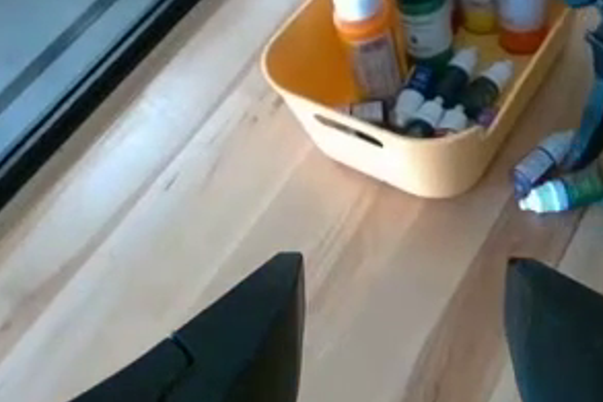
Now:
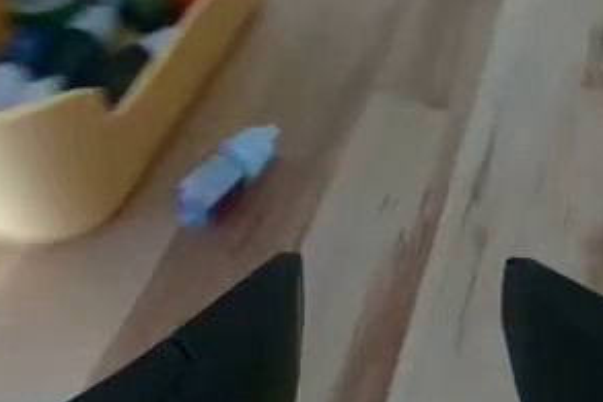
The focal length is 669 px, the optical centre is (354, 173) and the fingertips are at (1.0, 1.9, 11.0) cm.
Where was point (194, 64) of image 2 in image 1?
[526, 94]
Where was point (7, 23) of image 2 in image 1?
[410, 64]
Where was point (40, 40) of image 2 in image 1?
[430, 74]
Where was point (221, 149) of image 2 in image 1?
[540, 145]
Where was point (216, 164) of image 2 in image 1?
[537, 155]
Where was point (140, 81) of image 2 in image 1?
[499, 113]
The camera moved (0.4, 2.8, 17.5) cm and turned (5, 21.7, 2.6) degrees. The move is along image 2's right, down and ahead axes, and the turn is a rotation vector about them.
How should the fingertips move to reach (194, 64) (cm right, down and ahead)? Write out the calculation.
In image 1: (526, 94)
Lens distortion: small
With the camera's turn undone = (526, 94) rotated by (-5, -21.7, -2.6) degrees = (266, 153)
Shift in y = 153 - 64 = 89 px
Pixels from centre = 153 - 173 = -20 px
Depth = (focal length * move down - pixels from centre * move ahead) / shift = (669 * 2.8 - (-20) * 17.5) / 89 = (1873.2 - (-350)) / 89 = 2223.2 / 89 = 25.0 cm
Right of the camera = (x - centre x) * depth / focal length = (194 - 354) * 25.0 / 669 = -6.0 cm
Down from the camera = (y - centre y) * depth / focal length = (64 - 173) * 25.0 / 669 = -4.1 cm
Offset = (right, down, depth) - fingertips = (-6.0, -4.1, 25.0) - (1.0, 1.9, 11.0) = (-7.0, -6.0, 14.0) cm
Is that point where the fingertips would close? no
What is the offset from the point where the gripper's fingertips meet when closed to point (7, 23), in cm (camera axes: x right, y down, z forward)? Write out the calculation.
In image 1: (410, 64)
Lens distortion: small
With the camera's turn undone = (410, 64) rotated by (-5, -21.7, -2.6) degrees = (147, 124)
Shift in x = 147 - 7 = 140 px
Pixels from centre = 147 - 354 = -207 px
Depth = (focal length * move right - pixels from centre * move ahead) / shift = (669 * 0.4 - (-207) * 17.5) / 140 = (267.6 - (-3622.5)) / 140 = 3890.1 / 140 = 27.8 cm
Right of the camera ~ -14.6 cm
Down from the camera ~ -6.3 cm
Offset = (right, down, depth) - fingertips = (-14.6, -6.3, 27.8) - (1.0, 1.9, 11.0) = (-15.6, -8.2, 16.8) cm
Is that point where the fingertips would close? no
